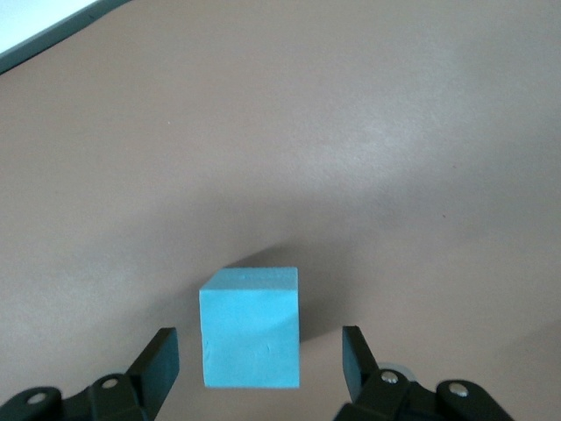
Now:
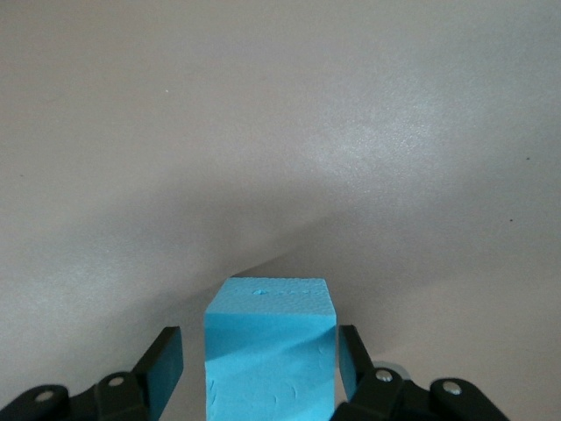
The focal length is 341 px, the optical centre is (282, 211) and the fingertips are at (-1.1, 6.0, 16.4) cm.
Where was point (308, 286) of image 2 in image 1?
[282, 272]
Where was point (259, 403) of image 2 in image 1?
[244, 368]
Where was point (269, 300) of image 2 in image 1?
[250, 282]
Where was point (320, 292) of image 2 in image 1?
[290, 276]
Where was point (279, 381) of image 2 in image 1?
[259, 351]
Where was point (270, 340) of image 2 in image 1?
[251, 315]
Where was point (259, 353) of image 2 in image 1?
[244, 326]
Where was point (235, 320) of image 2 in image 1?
[224, 298]
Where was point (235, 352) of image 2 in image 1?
[224, 325]
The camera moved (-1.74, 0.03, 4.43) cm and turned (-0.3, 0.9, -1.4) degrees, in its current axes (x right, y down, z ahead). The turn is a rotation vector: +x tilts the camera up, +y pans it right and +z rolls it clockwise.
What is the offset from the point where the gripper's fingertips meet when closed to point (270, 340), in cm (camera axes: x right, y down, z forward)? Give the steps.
In image 1: (251, 315)
Lens distortion: small
Corrected for the turn = (251, 315) rotated by (0.3, -0.9, 1.4) degrees = (243, 312)
Shift in y = 312 - 340 = -28 px
Pixels from centre = 312 - 211 = 101 px
Depth = (focal length * move down - pixels from centre * move ahead) / shift = (341 * 0.03 - 101 * 4.43) / (-28) = (10.23 - 447.43) / (-28) = -437.2 / (-28) = 15.6 cm
Right of the camera = (x - centre x) * depth / focal length = (270 - 282) * 15.6 / 341 = -0.5 cm
Down from the camera = (y - centre y) * depth / focal length = (340 - 211) * 15.6 / 341 = 5.9 cm
Offset = (right, down, depth) - fingertips = (-0.5, 5.9, 15.6) - (-1.1, 6.0, 16.4) = (0.6, -0.1, -0.8) cm
Would closing now pinch that exact spot? yes
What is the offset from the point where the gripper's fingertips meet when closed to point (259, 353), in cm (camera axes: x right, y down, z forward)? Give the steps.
In image 1: (244, 326)
Lens distortion: small
Corrected for the turn = (244, 326) rotated by (0.3, -0.9, 1.4) degrees = (236, 323)
Shift in y = 323 - 353 = -30 px
Pixels from centre = 323 - 211 = 112 px
Depth = (focal length * move down - pixels from centre * move ahead) / shift = (341 * 0.03 - 112 * 4.43) / (-30) = (10.23 - 496.16) / (-30) = -485.93 / (-30) = 16.2 cm
Right of the camera = (x - centre x) * depth / focal length = (259 - 282) * 16.2 / 341 = -1.1 cm
Down from the camera = (y - centre y) * depth / focal length = (353 - 211) * 16.2 / 341 = 6.7 cm
Offset = (right, down, depth) - fingertips = (-1.1, 6.7, 16.2) - (-1.1, 6.0, 16.4) = (0.0, 0.7, -0.2) cm
Would closing now pinch that exact spot? yes
